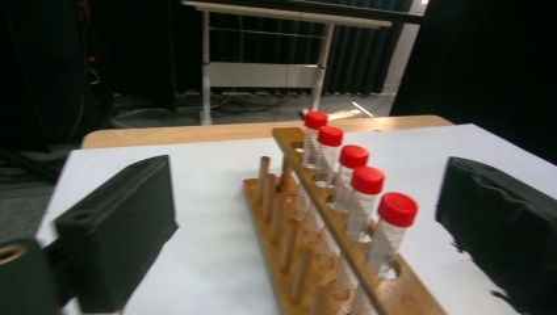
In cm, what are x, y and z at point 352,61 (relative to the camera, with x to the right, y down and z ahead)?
(62.4, -81.7, 240.2)

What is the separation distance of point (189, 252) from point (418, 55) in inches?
61.45

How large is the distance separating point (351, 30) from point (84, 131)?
6.475ft

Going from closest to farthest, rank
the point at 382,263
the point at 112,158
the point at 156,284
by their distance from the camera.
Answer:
the point at 382,263 → the point at 156,284 → the point at 112,158

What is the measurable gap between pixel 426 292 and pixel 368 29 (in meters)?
2.500

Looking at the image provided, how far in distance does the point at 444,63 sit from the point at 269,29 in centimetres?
115.6

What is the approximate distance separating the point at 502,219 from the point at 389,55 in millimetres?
2754

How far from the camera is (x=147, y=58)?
160.3 centimetres

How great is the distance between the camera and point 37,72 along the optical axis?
1102 mm

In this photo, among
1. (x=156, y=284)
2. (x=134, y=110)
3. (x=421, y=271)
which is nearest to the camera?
(x=156, y=284)

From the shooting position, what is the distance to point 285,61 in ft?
7.240

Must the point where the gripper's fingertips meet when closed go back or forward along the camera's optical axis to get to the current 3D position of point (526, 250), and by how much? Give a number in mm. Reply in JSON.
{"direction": "back", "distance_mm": 49}

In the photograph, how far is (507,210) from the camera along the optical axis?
0.224ft

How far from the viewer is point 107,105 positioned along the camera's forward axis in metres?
1.703

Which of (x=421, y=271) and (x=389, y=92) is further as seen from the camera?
(x=389, y=92)

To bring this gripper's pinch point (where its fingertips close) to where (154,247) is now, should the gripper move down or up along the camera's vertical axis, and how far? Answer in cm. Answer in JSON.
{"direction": "down", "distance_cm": 1.7}

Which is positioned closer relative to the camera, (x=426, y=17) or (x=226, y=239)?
(x=226, y=239)

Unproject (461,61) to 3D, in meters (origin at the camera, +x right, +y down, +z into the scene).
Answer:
(0.870, -0.460, 1.345)

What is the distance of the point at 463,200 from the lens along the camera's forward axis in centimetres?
8.2

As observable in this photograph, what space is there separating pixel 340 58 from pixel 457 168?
2481 millimetres

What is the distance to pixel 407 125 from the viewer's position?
0.669 metres

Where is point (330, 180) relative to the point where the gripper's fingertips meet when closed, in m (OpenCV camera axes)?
(0.035, 0.012, 0.132)

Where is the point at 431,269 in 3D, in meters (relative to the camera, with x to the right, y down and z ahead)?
(0.158, 0.116, 0.292)

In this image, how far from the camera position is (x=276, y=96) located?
7.886 ft

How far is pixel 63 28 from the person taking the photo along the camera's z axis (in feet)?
3.512

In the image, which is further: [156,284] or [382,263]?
[156,284]

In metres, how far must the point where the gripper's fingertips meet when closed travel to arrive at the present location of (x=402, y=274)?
0.114
